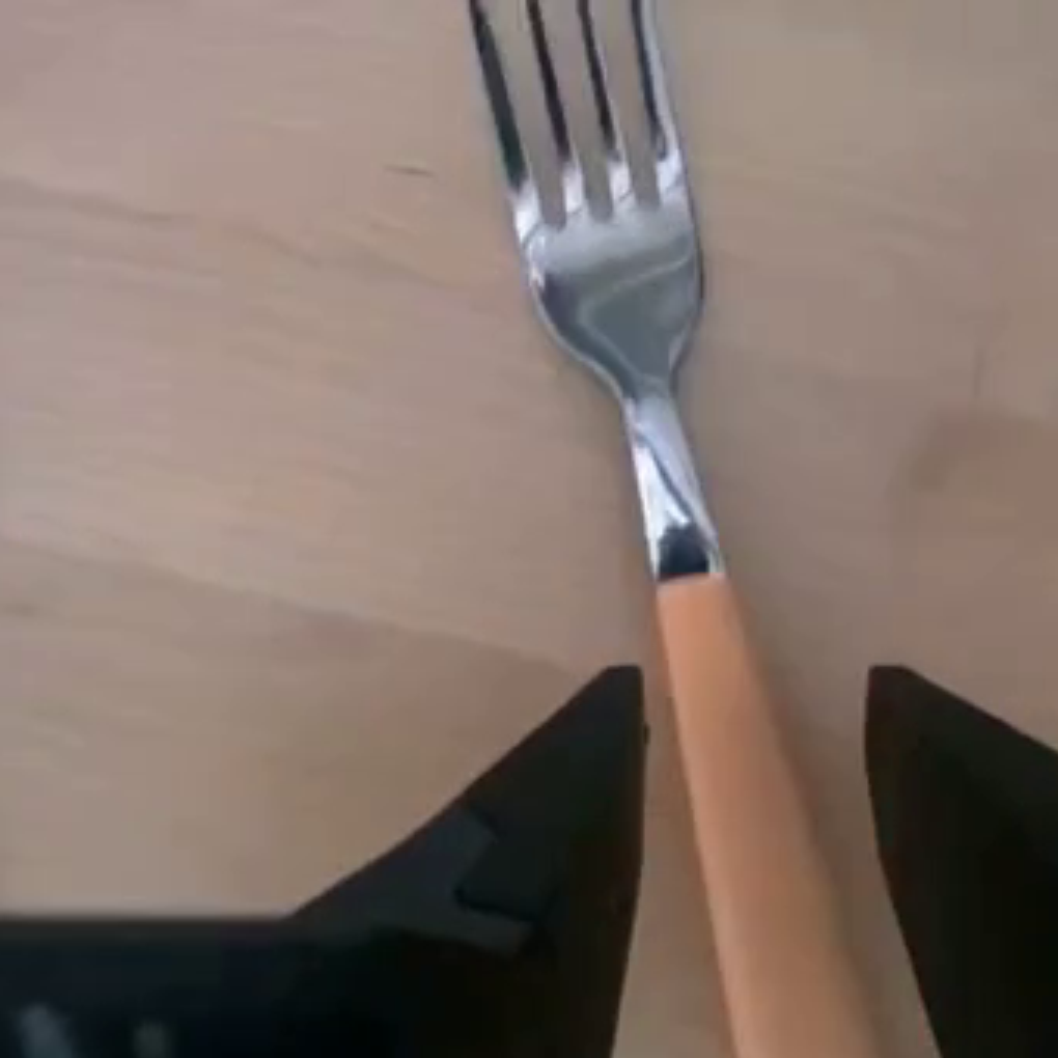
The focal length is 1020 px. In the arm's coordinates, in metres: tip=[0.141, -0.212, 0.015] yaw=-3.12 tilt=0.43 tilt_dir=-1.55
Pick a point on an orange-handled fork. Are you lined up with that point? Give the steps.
Orange-handled fork: pixel (676, 561)
Where the gripper would land: (752, 719)
Error right in the image: about -0.010 m
Error up in the image: about 0.019 m
Image right, in the arm's axes = (cos(yaw), sin(yaw)) = (cos(-3.12), sin(-3.12)) = (-1.000, -0.022)
Image up, in the arm's axes = (-sin(yaw), cos(yaw)) = (0.022, -1.000)
Move = error right * image right + error up * image up = -0.010 * (-1.000, -0.022) + 0.019 * (0.022, -1.000) = (0.010, -0.019) m
Target = tip + move = (0.141, -0.212) + (0.010, -0.019) = (0.151, -0.231) m
Distance to move = sqrt(0.010^2 + (-0.019)^2) = 0.021 m
Lined up (within 0.02 m)? 0.021 >= 0.02, so no
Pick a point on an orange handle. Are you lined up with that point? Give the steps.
Orange handle: pixel (745, 813)
Where the gripper would land: (752, 719)
Error right in the image: about -0.001 m
Error up in the image: about -0.012 m
Image right, in the arm's axes = (cos(yaw), sin(yaw)) = (cos(-3.12), sin(-3.12)) = (-1.000, -0.022)
Image up, in the arm's axes = (-sin(yaw), cos(yaw)) = (0.022, -1.000)
Move = error right * image right + error up * image up = -0.001 * (-1.000, -0.022) + (-0.012) * (0.022, -1.000) = (0.001, 0.012) m
Target = tip + move = (0.141, -0.212) + (0.001, 0.012) = (0.142, -0.200) m
Distance to move = sqrt(0.001^2 + 0.012^2) = 0.012 m
Lined up (within 0.02 m)? 0.012 < 0.02, so yes
